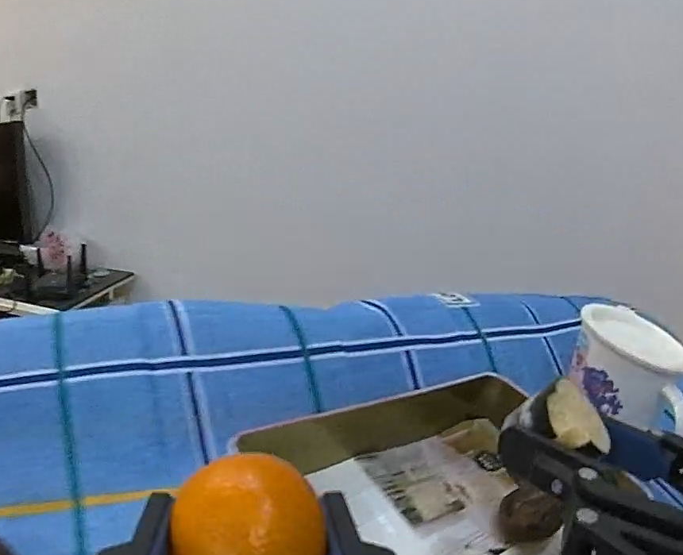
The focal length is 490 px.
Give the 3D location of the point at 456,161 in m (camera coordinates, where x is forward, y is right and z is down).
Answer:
(1.198, 0.297, -0.301)

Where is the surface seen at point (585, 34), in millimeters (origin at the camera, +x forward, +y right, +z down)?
(1010, 635, -640)

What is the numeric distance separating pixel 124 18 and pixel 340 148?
2.628ft

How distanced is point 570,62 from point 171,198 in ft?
3.897

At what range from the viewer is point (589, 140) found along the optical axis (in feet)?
3.571

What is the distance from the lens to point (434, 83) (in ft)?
3.790

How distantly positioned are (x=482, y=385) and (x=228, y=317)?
0.181m

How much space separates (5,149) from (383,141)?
1209 millimetres

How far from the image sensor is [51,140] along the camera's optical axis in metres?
1.429

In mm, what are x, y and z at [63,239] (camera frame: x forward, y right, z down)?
(1491, -943, -171)

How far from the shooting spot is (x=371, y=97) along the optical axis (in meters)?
1.202

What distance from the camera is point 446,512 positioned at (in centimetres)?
25.1

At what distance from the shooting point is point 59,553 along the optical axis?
0.577 feet

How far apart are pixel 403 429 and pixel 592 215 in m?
1.072

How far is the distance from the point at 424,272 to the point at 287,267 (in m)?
0.384

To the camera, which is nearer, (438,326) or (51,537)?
(51,537)

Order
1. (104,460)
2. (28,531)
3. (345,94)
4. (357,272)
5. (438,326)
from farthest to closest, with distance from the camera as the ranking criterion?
(357,272) > (345,94) > (438,326) > (104,460) > (28,531)

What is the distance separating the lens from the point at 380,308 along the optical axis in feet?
1.214

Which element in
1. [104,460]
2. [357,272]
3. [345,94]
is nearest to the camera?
[104,460]

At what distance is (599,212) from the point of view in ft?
3.701

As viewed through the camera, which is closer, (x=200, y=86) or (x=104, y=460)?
(x=104, y=460)

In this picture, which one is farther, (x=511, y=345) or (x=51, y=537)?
(x=511, y=345)

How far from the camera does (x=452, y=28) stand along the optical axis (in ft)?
3.612
